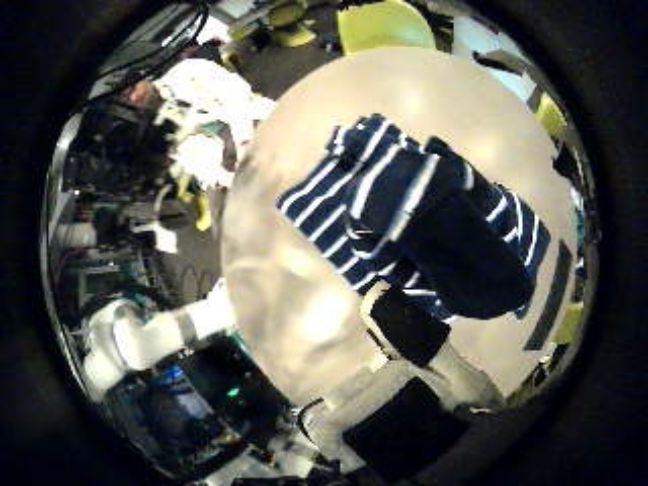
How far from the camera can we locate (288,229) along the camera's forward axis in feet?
0.756

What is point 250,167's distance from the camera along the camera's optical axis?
261 millimetres

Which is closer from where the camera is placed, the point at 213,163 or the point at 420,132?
the point at 420,132

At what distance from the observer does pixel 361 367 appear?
19.1 centimetres

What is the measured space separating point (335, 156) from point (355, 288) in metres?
0.178

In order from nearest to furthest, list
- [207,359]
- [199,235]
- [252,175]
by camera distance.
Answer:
[252,175] < [207,359] < [199,235]

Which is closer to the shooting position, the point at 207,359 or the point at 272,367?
the point at 272,367

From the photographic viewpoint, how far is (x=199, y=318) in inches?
11.20

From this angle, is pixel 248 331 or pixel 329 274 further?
pixel 248 331

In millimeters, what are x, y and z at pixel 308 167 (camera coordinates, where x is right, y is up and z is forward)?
(-15, 107, 216)

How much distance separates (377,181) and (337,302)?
0.567 feet

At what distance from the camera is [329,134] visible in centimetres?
20.2

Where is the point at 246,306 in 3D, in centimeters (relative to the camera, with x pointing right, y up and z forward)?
(-14.6, -13.7, 27.4)

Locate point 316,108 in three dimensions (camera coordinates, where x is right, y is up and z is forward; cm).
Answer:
(-0.3, 21.9, 20.7)

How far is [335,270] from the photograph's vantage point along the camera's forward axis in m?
0.204

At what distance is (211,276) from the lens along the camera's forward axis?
4.768 ft

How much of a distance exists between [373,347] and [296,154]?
315mm

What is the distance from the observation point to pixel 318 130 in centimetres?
20.8

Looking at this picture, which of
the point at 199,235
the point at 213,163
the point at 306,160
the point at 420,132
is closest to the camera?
the point at 420,132

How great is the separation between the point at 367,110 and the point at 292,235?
0.727ft

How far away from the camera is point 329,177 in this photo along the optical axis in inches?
7.70

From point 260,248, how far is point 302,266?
85 mm

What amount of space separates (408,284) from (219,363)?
570 millimetres
